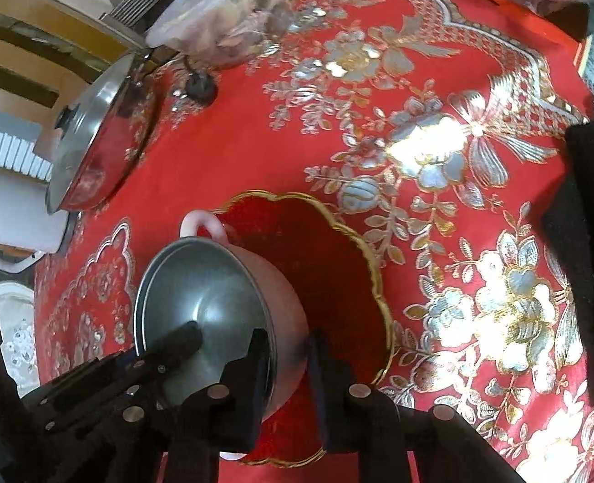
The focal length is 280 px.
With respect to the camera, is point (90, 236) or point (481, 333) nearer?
point (481, 333)

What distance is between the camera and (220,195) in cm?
21.9

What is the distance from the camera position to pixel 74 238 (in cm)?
39.9

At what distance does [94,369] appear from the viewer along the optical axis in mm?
126

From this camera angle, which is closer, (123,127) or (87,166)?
(87,166)

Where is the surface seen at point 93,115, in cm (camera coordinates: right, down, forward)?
(-33.7, -22.4, 34.5)

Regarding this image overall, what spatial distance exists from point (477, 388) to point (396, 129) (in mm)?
155

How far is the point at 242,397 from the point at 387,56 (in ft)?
0.76

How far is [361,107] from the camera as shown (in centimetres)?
17.7

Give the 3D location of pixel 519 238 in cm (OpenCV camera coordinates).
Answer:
(11.8, -0.4, 11.4)

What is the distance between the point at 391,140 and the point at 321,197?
0.06m

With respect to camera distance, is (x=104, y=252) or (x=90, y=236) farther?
(x=90, y=236)

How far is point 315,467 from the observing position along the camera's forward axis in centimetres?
13.2

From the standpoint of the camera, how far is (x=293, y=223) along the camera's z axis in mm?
152

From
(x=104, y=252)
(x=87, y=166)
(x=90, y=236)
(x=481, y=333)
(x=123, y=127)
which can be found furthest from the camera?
(x=90, y=236)

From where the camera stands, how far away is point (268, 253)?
16.0cm

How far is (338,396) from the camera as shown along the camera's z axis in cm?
7.5

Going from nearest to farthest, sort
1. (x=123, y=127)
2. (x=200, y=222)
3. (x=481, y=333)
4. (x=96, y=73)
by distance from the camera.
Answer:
(x=481, y=333), (x=200, y=222), (x=123, y=127), (x=96, y=73)

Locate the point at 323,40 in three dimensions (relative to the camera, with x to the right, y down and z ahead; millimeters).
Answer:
(26, -187, 210)

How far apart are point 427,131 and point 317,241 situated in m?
0.10

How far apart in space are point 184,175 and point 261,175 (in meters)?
0.10

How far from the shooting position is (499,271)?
116mm

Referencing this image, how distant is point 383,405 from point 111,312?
32.2 centimetres
